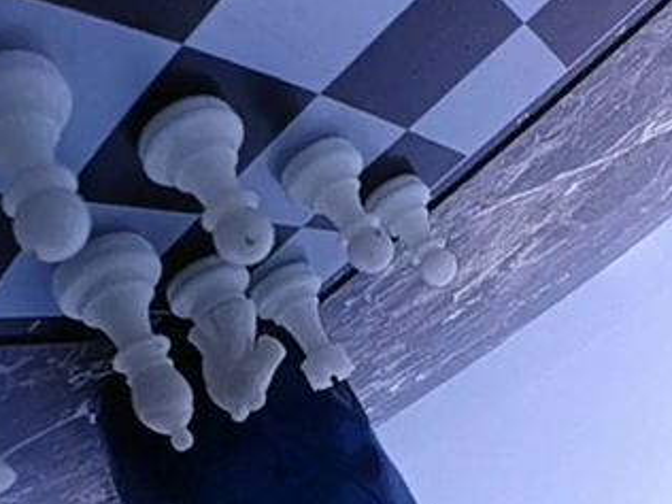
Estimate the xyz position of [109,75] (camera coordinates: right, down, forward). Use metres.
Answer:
(-0.028, -0.023, 0.088)

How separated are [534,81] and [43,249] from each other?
0.118 metres

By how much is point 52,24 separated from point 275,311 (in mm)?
106

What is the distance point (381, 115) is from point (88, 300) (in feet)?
0.205

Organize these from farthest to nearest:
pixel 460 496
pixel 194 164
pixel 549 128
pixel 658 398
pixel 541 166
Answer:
1. pixel 460 496
2. pixel 658 398
3. pixel 541 166
4. pixel 549 128
5. pixel 194 164

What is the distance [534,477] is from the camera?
0.548m

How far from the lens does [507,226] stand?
29.6 cm

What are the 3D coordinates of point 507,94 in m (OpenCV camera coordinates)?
(0.037, -0.034, 0.153)

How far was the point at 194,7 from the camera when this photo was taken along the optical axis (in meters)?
0.086

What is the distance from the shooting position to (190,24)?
0.088m

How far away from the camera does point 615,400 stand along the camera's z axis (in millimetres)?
520

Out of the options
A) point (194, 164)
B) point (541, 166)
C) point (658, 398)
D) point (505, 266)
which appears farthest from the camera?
point (658, 398)

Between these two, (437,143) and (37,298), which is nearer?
(37,298)

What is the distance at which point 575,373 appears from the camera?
1.766 feet

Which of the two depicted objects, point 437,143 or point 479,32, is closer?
point 479,32

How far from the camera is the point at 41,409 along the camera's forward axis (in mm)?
211

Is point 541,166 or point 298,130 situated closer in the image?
point 298,130

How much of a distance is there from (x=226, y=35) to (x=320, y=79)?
2.4cm

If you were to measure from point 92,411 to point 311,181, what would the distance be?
148mm

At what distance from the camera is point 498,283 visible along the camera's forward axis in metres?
0.373

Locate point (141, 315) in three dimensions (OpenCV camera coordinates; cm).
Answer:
(-3.3, 1.1, 12.1)

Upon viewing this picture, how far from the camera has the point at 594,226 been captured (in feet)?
1.226

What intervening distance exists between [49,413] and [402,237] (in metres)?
0.134
